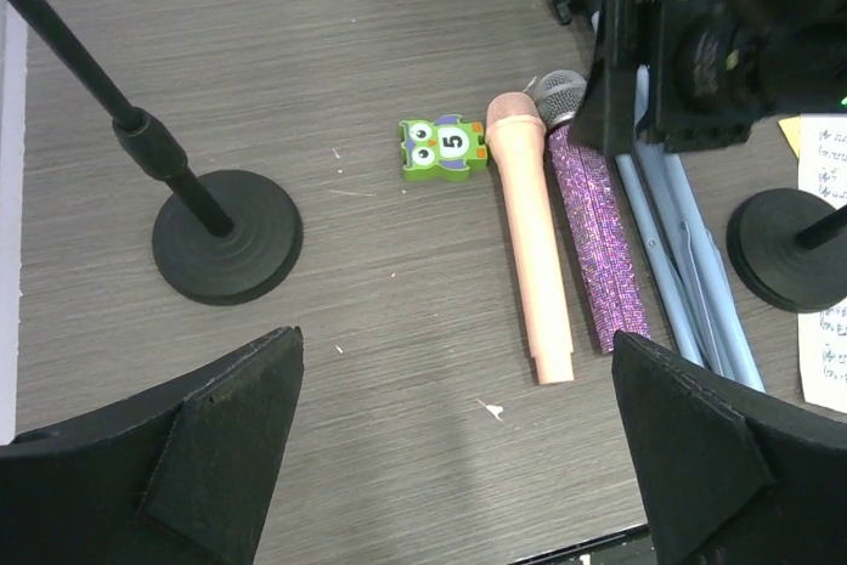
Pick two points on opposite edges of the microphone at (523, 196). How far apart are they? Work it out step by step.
Physical size ≈ 22.7 cm
Edge pixels: (510, 92), (547, 383)
Size in pixels = √((547 - 510)² + (383 - 92)²) = 293 px
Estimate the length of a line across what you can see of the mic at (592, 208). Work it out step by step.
Physical size ≈ 3.7 cm
Edge pixels: (568, 215), (616, 203)
Size in pixels = √((616 - 568)² + (215 - 203)²) = 49 px
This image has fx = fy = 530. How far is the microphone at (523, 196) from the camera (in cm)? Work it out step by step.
Depth = focal length × physical size / size in pixels = 530 × 22.7 / 293 = 41.1 cm
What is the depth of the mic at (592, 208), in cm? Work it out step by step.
Depth = focal length × physical size / size in pixels = 530 × 3.7 / 49 = 40.0 cm
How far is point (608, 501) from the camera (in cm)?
36.4
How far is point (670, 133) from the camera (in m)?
0.306
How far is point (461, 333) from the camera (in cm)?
39.6
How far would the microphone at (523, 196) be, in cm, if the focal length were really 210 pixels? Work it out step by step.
Depth = focal length × physical size / size in pixels = 210 × 22.7 / 293 = 16.3 cm
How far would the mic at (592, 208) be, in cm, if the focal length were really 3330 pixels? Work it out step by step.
Depth = focal length × physical size / size in pixels = 3330 × 3.7 / 49 = 251.4 cm
